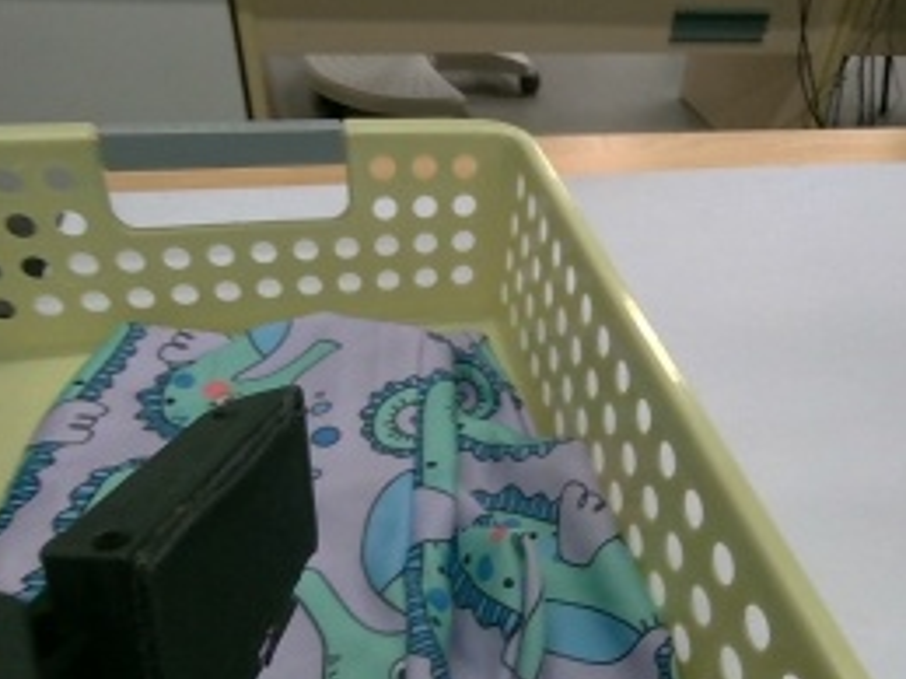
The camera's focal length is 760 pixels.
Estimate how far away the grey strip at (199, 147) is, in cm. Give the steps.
True span ≈ 7.6 cm
Opposite edges: (102, 151), (340, 142)
Span in the image = √((340 - 102)² + (151 - 142)²) = 238 px
Depth = focal length × true span / span in the image = 760 × 7.6 / 238 = 24.3 cm
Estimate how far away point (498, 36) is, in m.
1.404
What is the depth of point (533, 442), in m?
0.230
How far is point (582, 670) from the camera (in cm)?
18.5
